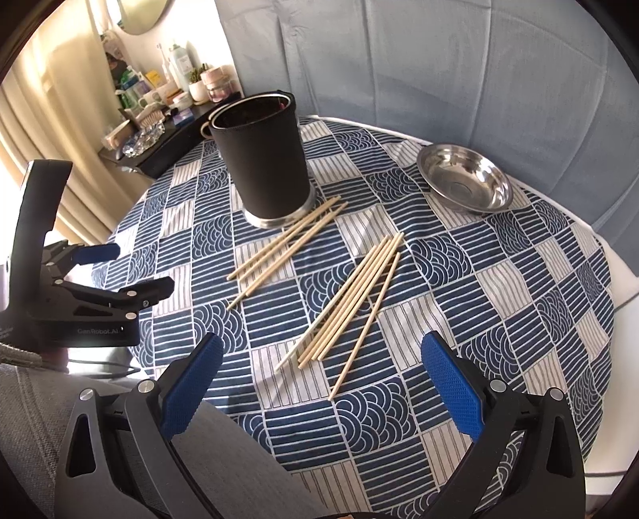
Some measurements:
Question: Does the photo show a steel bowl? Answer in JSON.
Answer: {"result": true}

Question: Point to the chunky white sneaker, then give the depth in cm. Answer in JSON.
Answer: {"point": null, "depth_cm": null}

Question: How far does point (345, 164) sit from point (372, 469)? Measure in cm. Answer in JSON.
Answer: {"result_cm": 44.5}

